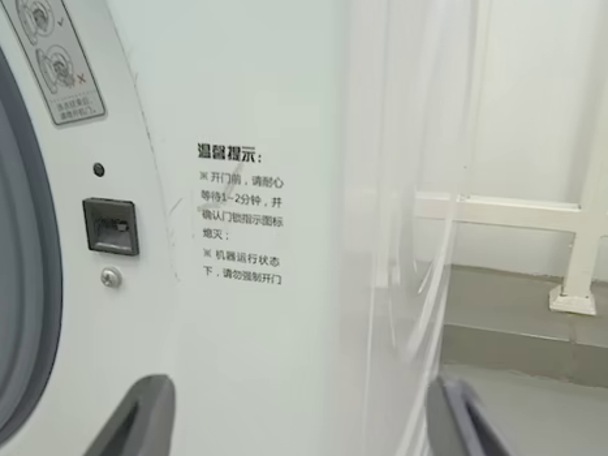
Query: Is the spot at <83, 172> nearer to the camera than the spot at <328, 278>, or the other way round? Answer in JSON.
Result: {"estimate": "spot at <328, 278>"}
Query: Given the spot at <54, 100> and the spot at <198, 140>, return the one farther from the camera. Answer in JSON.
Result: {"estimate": "spot at <54, 100>"}
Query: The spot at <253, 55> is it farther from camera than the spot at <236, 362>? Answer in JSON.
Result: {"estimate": false}
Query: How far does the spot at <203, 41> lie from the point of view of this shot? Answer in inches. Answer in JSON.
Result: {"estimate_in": 7}
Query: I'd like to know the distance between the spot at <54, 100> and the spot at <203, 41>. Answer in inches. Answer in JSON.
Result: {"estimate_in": 3}
